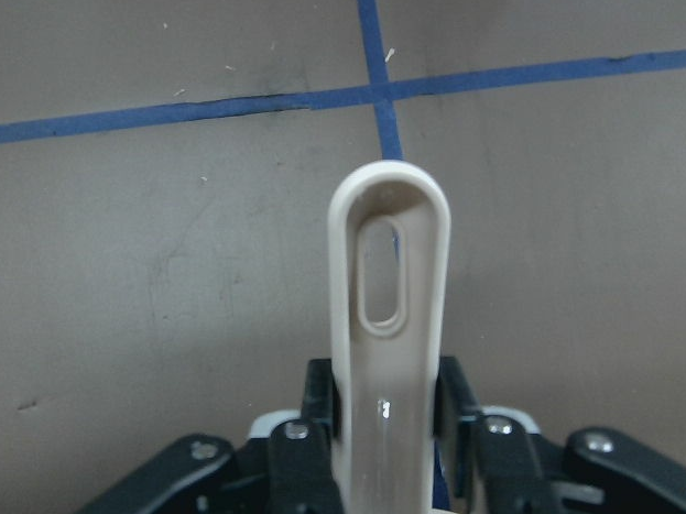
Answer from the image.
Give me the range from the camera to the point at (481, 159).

26.5 centimetres

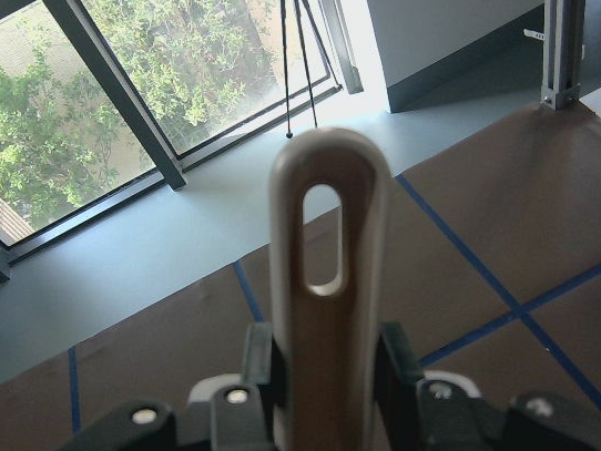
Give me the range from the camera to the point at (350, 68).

228.2 centimetres

